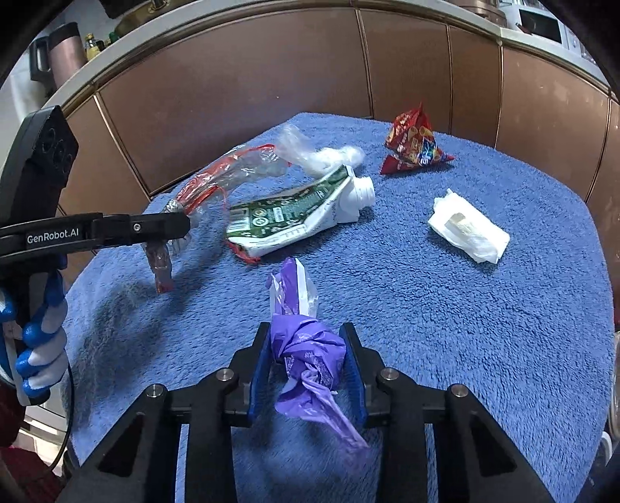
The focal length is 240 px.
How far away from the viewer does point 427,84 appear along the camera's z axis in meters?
0.44

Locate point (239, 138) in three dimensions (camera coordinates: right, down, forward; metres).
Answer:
(-0.145, -0.285, 0.453)

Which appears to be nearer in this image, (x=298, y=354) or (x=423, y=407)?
(x=423, y=407)

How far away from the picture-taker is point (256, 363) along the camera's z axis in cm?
8.6

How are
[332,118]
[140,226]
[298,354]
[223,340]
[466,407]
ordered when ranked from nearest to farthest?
[466,407]
[298,354]
[140,226]
[223,340]
[332,118]

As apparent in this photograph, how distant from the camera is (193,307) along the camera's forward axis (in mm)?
171

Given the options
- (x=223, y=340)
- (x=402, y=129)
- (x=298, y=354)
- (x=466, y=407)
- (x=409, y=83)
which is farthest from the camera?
(x=409, y=83)

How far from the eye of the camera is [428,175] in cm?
22.2

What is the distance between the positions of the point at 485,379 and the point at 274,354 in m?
0.12

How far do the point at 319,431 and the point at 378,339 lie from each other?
6.2 centimetres

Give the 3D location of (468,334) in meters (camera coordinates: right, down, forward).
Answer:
(0.099, 0.040, 0.117)

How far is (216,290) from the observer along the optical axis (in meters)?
0.18

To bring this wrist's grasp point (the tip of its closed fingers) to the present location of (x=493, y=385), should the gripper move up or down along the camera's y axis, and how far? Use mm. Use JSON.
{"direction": "down", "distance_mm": 30}

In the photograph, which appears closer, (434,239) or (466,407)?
(466,407)

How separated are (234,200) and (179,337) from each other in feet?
0.55

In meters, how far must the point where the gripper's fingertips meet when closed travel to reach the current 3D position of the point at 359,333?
0.03

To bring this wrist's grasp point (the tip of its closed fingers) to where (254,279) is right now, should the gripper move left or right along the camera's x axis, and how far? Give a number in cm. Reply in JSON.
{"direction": "left", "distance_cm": 4.0}

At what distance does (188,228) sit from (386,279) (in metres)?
0.14

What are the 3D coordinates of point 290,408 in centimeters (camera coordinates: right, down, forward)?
(-0.6, 5.7, 8.5)

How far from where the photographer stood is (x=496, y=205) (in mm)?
176

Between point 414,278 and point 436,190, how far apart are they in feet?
0.38

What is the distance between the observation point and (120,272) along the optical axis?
0.23 m

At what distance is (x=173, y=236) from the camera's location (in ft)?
0.48

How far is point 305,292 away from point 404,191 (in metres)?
0.15

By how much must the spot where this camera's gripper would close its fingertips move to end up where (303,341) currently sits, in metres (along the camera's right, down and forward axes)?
(-0.002, -0.005, -0.030)

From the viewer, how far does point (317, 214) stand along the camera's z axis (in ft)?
0.56

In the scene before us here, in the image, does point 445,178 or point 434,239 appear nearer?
point 434,239
